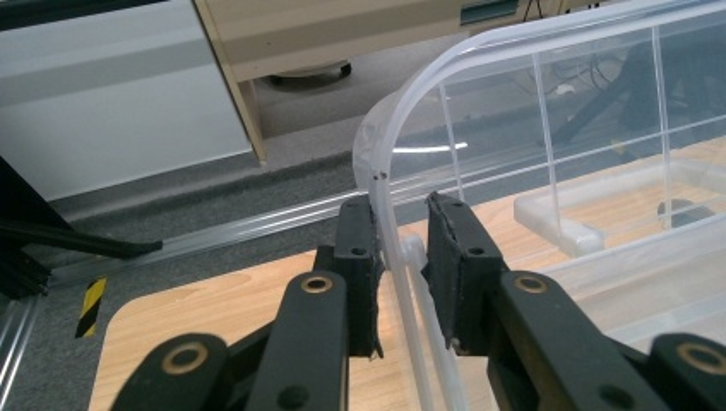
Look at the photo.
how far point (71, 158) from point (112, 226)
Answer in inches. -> Approx. 9.7 in.
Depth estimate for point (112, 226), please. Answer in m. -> Approx. 1.243 m.
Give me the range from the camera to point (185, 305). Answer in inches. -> Approx. 13.4 in.
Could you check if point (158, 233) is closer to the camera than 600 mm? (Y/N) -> N.
